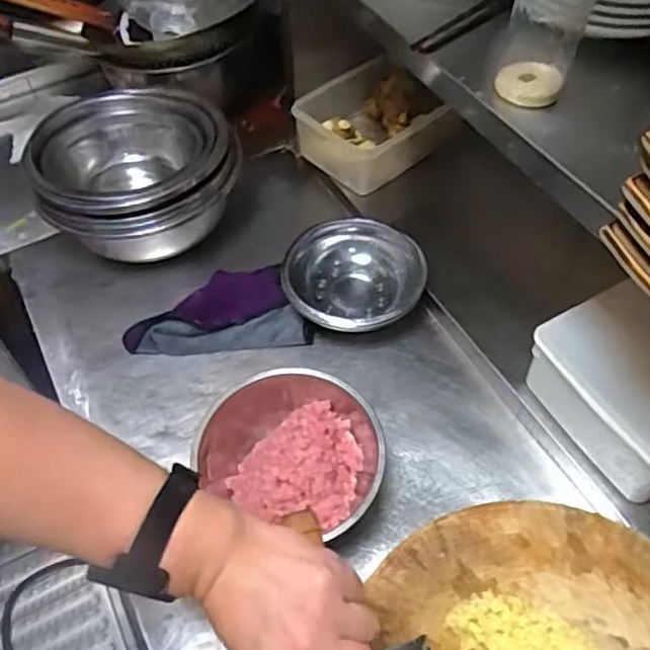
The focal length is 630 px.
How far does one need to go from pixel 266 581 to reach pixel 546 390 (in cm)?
40.6

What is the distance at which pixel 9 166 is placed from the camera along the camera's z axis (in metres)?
1.022

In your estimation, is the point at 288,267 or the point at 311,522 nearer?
the point at 311,522

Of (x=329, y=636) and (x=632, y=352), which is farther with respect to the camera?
(x=632, y=352)

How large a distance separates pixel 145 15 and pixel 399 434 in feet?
2.277

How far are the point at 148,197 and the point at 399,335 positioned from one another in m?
0.354

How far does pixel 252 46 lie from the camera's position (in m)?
0.928

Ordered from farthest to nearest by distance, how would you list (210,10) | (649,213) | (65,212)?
(210,10) → (65,212) → (649,213)

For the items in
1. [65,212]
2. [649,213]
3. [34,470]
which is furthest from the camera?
[65,212]

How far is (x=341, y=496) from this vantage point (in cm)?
67.0

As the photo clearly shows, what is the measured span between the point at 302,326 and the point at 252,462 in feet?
0.631

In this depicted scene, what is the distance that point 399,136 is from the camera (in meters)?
0.865

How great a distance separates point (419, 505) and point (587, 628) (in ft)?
0.680

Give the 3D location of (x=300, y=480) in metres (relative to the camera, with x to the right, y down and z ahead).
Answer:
(-0.026, 0.160, 0.653)

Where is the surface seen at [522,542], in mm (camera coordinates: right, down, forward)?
(176, 193, 563)

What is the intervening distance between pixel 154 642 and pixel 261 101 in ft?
2.606

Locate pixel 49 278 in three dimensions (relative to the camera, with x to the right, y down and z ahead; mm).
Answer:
(-374, -62, 858)

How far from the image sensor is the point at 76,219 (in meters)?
0.777

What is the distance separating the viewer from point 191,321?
0.799m

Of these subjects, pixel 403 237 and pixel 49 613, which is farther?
pixel 49 613

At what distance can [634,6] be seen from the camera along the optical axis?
557mm

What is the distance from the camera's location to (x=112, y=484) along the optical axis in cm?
39.1

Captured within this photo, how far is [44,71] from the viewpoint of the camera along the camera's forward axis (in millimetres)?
1127
